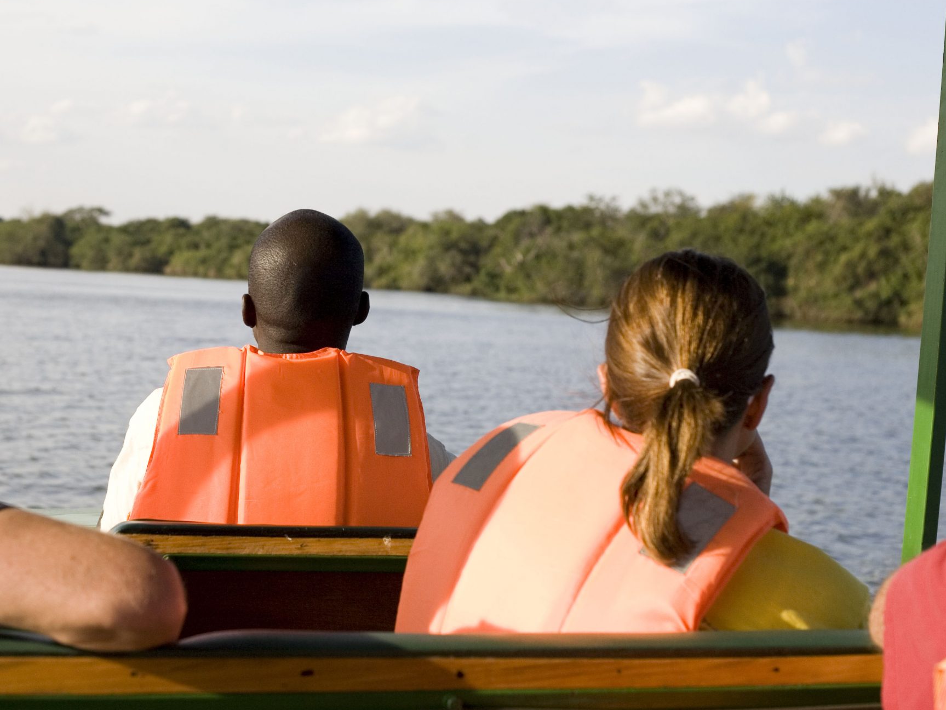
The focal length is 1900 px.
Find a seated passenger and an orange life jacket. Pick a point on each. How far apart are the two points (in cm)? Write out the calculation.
Seated passenger: at (632, 490), depth: about 215.2 cm
Orange life jacket: at (568, 537), depth: about 221.5 cm
Difference across the image: about 8.8 cm
Depth difference = 221.5 - 215.2 = 6.3 cm
Straight-line distance = sqrt(difference across the image^2 + depth difference^2) = sqrt(8.8^2 + 6.3^2) = 10.8 cm
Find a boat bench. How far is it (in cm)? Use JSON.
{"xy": [275, 690], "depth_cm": 195.3}
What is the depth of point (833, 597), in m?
2.158
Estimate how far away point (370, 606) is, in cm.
279.6
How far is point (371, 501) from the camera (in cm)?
321.5
